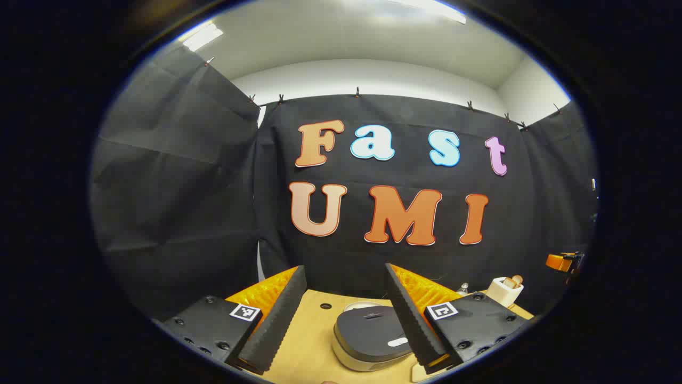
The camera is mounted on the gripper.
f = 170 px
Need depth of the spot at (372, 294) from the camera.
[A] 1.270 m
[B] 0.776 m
[B]

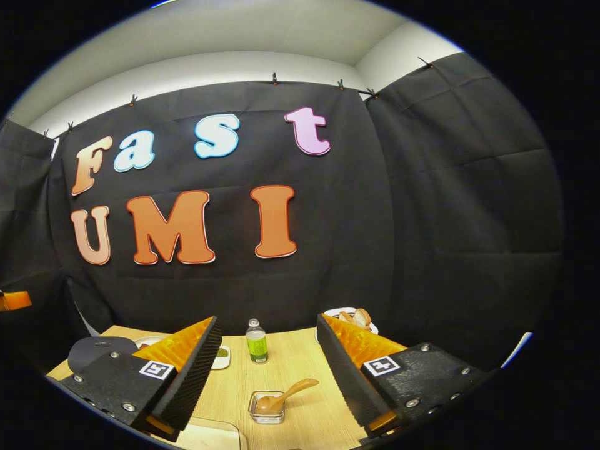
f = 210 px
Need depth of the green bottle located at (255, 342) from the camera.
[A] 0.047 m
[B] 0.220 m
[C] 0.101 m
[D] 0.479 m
[D]

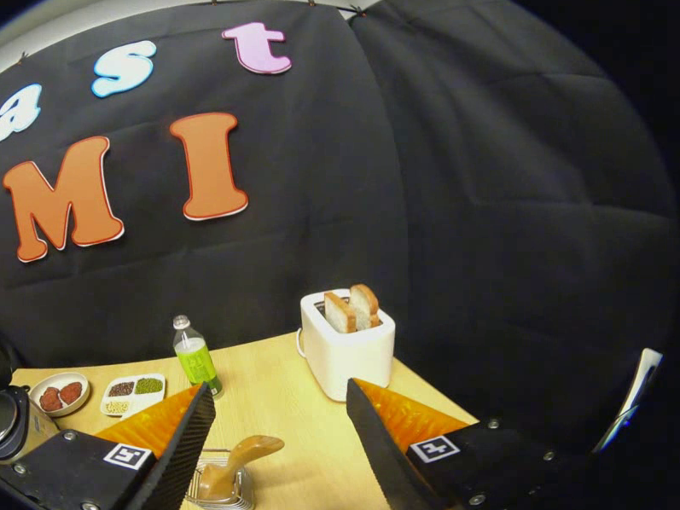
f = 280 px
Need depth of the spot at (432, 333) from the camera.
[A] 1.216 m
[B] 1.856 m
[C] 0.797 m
[C]

